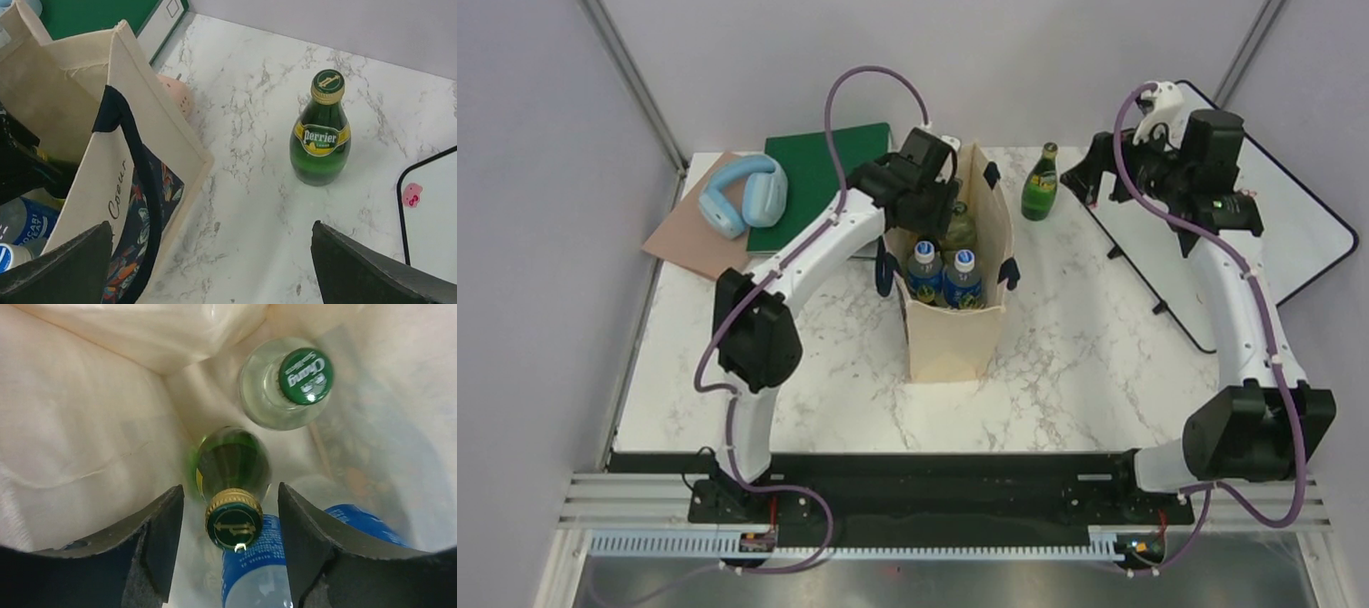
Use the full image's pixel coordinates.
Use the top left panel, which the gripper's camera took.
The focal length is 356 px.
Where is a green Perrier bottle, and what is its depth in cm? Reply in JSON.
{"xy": [321, 130], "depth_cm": 34.3}
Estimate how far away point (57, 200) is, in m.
0.437
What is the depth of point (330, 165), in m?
0.390
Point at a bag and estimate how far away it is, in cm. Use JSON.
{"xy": [81, 103], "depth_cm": 41.6}
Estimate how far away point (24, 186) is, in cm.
31.8
